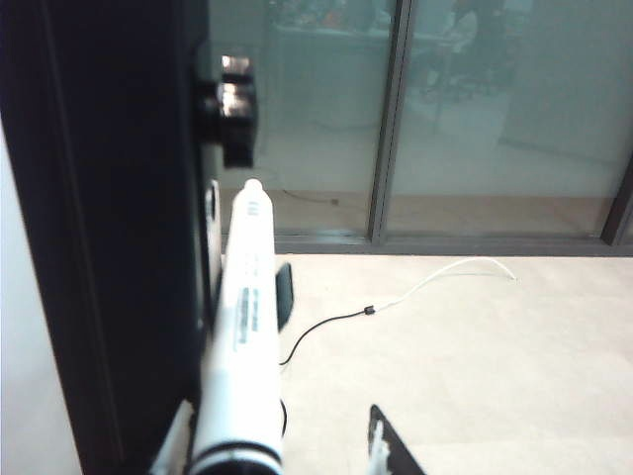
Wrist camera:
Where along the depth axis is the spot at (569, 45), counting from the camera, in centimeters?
144.5 cm
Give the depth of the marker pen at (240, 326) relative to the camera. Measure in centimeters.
10.9 cm
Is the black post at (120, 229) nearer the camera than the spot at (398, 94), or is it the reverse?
the black post at (120, 229)
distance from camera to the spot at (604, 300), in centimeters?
160.7 cm
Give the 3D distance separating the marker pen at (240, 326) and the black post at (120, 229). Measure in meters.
0.037 m
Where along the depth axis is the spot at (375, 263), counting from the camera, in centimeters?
172.3 cm
